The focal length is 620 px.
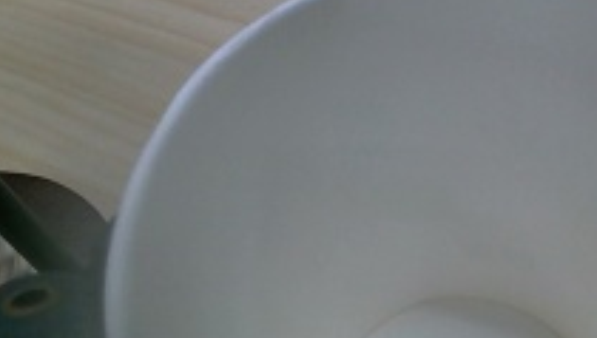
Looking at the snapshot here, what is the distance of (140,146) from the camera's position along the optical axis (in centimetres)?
19.0

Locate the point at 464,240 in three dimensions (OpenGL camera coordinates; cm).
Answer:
(3.1, -1.3, -11.4)

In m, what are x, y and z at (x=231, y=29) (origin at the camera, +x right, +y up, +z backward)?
(-0.023, 0.049, -0.218)

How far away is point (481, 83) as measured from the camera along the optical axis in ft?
0.296

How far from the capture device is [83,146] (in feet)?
0.641

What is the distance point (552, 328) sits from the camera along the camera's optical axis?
0.116 metres

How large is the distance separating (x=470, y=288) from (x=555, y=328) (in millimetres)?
19

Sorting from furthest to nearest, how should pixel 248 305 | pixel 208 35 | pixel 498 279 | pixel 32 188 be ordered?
pixel 208 35 → pixel 32 188 → pixel 498 279 → pixel 248 305

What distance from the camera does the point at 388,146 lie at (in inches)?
3.80

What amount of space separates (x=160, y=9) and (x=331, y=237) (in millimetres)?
161

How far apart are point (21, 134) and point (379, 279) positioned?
136 mm

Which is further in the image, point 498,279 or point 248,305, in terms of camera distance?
point 498,279

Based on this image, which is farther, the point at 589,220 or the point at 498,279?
the point at 498,279

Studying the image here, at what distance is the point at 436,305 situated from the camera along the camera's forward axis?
129 mm

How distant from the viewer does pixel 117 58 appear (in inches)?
8.72

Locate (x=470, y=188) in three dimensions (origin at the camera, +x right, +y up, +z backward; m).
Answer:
(0.029, -0.003, -0.102)

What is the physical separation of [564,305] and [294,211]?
0.054 m

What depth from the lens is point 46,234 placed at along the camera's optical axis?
0.108 meters

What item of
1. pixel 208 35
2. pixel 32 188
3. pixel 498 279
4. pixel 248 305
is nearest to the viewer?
pixel 248 305

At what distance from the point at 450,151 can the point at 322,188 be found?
0.021 meters

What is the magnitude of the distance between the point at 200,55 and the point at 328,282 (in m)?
0.126

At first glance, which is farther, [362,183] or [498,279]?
[498,279]

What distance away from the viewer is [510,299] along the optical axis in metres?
0.122
